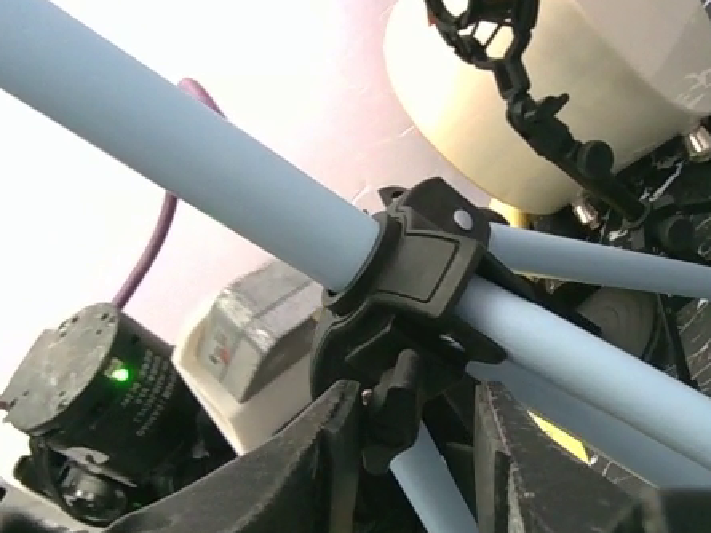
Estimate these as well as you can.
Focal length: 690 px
Depth to point [444, 268], please. -> About 189 mm
Depth to point [67, 337], please. -> About 307 mm
Depth to point [590, 2], please. -> About 463 mm
Depth to point [296, 98], please. -> About 829 mm
Depth to point [173, 522], please. -> About 73 mm
Depth to point [326, 407], please. -> About 124 mm
Check: point [552, 342] nearer than 100 mm to camera? -> Nope
Judging from the image, how far is point [296, 98] from point [444, 268]? -> About 675 mm
